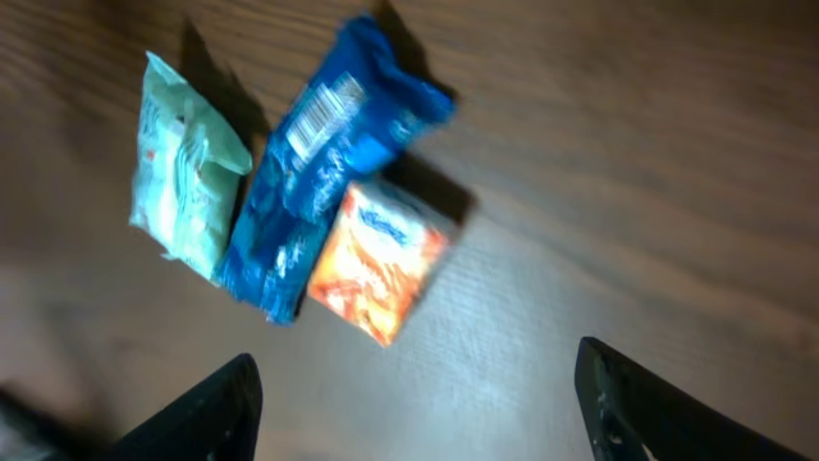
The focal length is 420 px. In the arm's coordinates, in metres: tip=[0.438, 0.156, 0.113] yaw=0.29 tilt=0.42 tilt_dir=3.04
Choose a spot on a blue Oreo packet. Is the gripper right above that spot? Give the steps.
Blue Oreo packet: pixel (365, 109)
Going straight down, the gripper lands at: (503, 238)
Gap right in the image ≈ -0.058 m
Gap up in the image ≈ 0.061 m
Image right, in the arm's axes = (cos(yaw), sin(yaw)) = (cos(0.29), sin(0.29)) = (0.958, 0.286)
Image up, in the arm's axes = (-sin(yaw), cos(yaw)) = (-0.286, 0.958)
Move = gap right × image right + gap up × image up = -0.058 × (0.958, 0.286) + 0.061 × (-0.286, 0.958) = (-0.073, 0.042) m
Target = tip + move = (0.438, 0.156) + (-0.073, 0.042) = (0.365, 0.198) m
Distance to move = √((-0.073)² + 0.042²) = 0.084 m
Lined up (within 0.02 m)? 0.084 ≥ 0.02, so no
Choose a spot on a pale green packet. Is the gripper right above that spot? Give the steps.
Pale green packet: pixel (195, 159)
Going straight down, the gripper lands at: (503, 238)
Gap right in the image ≈ -0.156 m
Gap up in the image ≈ 0.036 m
Image right, in the arm's axes = (cos(yaw), sin(yaw)) = (cos(0.29), sin(0.29)) = (0.958, 0.286)
Image up, in the arm's axes = (-sin(yaw), cos(yaw)) = (-0.286, 0.958)
Move = gap right × image right + gap up × image up = -0.156 × (0.958, 0.286) + 0.036 × (-0.286, 0.958) = (-0.160, -0.010) m
Target = tip + move = (0.438, 0.156) + (-0.160, -0.010) = (0.278, 0.146) m
Distance to move = √((-0.160)² + (-0.010)²) = 0.160 m
Lined up (within 0.02 m)? 0.160 ≥ 0.02, so no
